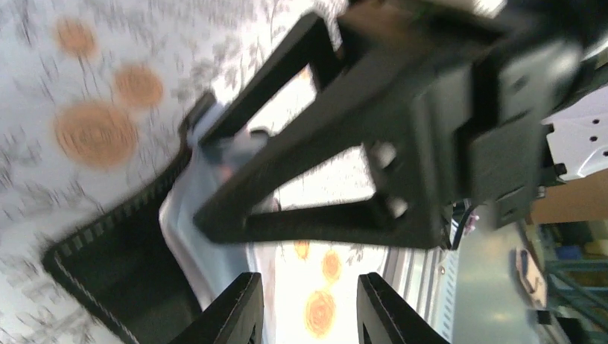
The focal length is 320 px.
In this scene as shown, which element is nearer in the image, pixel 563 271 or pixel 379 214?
pixel 379 214

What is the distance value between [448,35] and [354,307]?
26.2 centimetres

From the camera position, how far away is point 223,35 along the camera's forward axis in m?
0.26

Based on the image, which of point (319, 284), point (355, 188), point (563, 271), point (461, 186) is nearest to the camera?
point (461, 186)

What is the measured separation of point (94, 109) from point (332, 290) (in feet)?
0.72

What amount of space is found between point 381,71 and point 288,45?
0.07m

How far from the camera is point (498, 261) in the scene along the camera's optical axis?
0.59m

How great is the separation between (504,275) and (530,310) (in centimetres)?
14.2

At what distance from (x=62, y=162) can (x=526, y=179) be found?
198 millimetres

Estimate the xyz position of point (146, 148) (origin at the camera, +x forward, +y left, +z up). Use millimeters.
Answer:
(193, 94, 14)

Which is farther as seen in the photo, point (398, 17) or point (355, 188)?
point (355, 188)

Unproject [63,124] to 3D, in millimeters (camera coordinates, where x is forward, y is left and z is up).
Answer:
(166, 124, 24)

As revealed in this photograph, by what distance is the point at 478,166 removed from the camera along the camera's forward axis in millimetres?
84

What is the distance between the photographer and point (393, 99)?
71mm

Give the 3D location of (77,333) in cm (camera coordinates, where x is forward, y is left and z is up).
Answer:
(15.0, 10.6, -7.6)

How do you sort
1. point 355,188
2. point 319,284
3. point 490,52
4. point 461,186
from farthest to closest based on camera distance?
1. point 355,188
2. point 319,284
3. point 461,186
4. point 490,52

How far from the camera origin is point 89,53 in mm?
182

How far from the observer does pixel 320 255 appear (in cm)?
27.5

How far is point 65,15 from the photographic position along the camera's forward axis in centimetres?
17.9

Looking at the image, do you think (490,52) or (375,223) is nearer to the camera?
(490,52)

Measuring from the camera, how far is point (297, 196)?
0.894 feet

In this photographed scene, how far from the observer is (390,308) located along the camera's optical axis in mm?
68

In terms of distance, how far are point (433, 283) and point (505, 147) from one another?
361 millimetres
